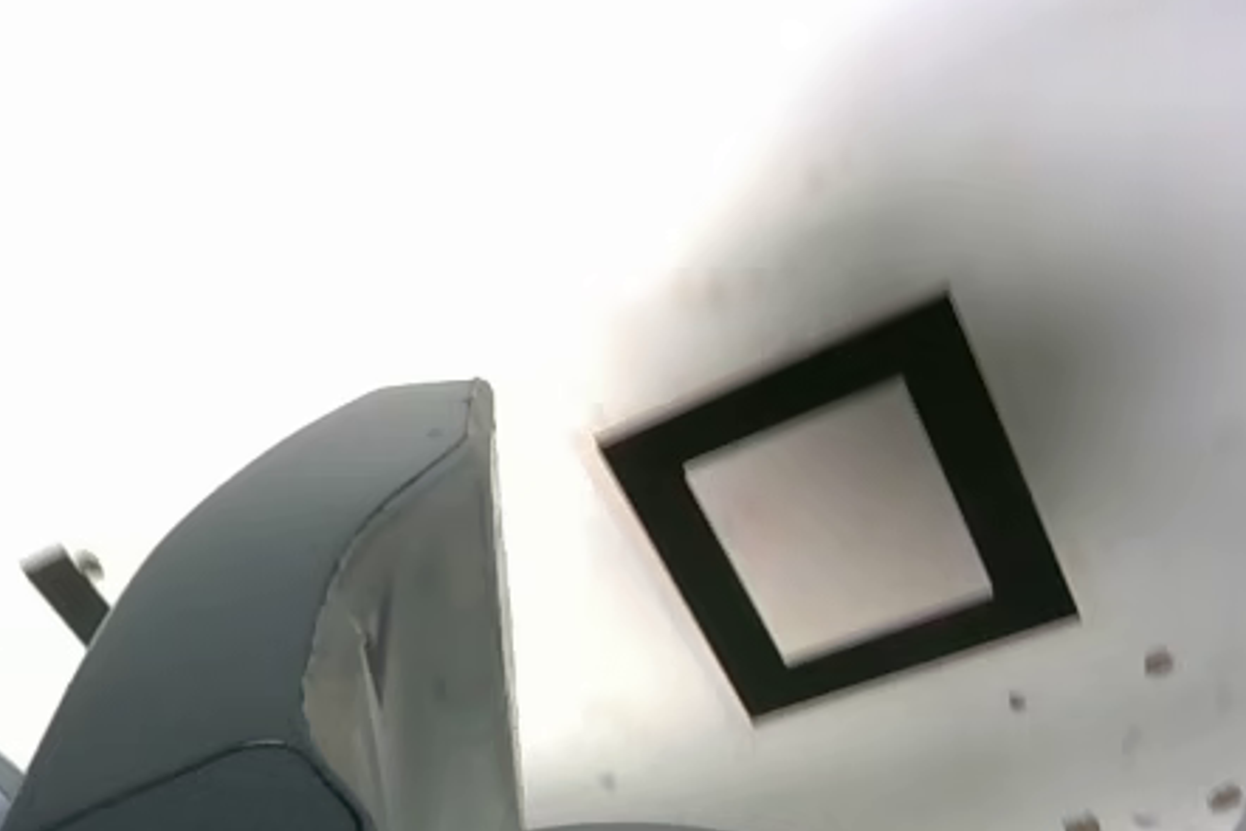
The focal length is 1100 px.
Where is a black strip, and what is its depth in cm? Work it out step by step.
Position in the image: (920, 350)
Edge pixels: (682, 595), (1012, 455)
Span in the image = sqrt((1012 - 682)^2 + (595 - 455)^2) = 358 px
Physical span: about 9.6 cm
Depth = focal length * physical span / span in the image = 1100 * 9.6 / 358 = 29.5 cm
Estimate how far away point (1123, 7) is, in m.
0.233
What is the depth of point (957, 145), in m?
0.252
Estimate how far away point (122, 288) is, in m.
0.307
